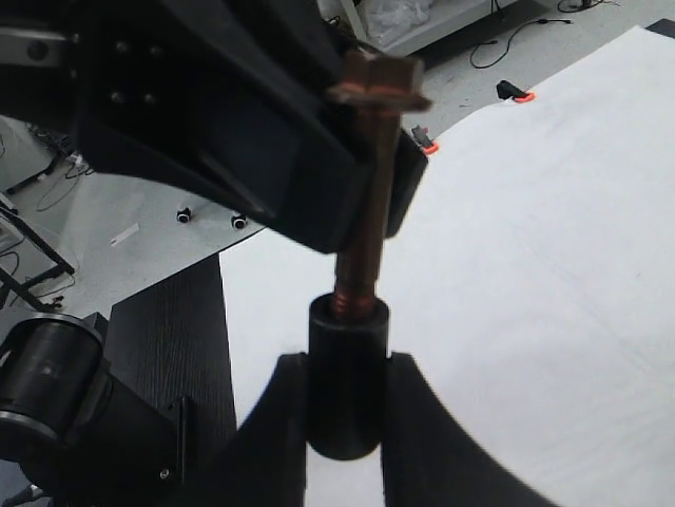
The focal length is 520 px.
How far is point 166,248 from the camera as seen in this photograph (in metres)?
2.19

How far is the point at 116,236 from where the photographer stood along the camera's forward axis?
2.48 metres

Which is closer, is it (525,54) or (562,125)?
(562,125)

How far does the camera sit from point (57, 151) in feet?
11.91

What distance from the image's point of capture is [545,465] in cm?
33.3

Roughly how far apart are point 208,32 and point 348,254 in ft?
0.17

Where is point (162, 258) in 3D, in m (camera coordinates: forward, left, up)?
(2.140, 0.746, -0.110)

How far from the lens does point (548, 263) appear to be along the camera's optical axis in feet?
1.46

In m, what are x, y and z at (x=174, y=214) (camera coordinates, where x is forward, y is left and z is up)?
(2.377, 0.776, 0.075)

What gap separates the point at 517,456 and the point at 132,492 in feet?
1.00

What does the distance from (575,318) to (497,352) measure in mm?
64

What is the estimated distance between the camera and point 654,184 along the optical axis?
45.7 cm

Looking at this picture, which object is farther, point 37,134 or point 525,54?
point 37,134

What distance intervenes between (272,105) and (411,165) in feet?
0.11

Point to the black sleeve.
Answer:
(346, 371)

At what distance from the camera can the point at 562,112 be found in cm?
58.1

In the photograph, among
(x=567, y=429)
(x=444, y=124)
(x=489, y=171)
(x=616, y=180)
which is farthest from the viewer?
(x=444, y=124)

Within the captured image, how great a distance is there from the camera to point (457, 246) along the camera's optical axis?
0.50m
